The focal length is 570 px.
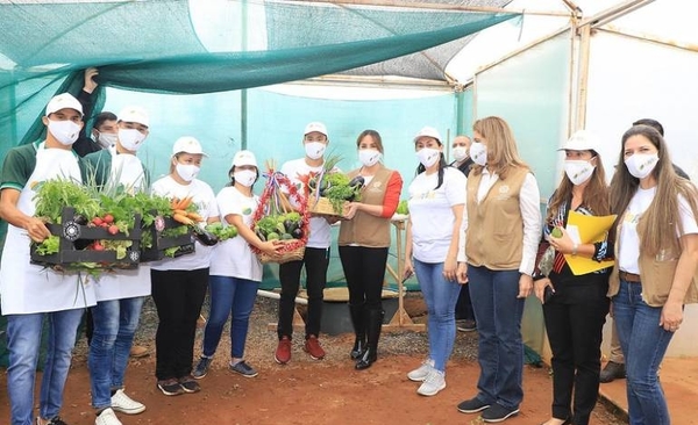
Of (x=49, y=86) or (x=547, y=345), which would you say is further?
(x=547, y=345)

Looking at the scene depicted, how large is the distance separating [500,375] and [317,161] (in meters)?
1.99

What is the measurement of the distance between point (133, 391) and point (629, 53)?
163 inches

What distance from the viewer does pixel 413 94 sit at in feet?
22.5

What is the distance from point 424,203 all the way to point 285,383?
160 cm

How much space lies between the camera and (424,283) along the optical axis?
12.5ft

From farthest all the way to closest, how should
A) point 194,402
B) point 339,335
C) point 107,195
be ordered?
point 339,335
point 194,402
point 107,195

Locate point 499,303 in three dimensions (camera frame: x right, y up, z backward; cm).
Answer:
(83, -50, -315)

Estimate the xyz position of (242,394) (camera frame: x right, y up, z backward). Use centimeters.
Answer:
(-71, -121, -382)

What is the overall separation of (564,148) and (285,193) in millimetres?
1922

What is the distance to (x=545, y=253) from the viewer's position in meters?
2.96

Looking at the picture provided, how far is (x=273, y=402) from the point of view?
369cm

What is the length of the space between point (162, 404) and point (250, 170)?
1585 millimetres

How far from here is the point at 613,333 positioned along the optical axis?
161 inches

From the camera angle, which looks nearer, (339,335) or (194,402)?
(194,402)

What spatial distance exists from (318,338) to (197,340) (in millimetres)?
1107

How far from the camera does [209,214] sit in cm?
360

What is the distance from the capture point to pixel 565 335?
290 centimetres

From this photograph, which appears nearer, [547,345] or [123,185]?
[123,185]

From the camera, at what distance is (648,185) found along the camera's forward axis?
256 cm

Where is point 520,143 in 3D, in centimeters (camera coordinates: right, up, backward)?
(150, 60, -500)

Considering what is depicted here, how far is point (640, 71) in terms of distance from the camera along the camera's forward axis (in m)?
4.11

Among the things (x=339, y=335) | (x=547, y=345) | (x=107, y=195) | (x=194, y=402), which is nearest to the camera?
(x=107, y=195)
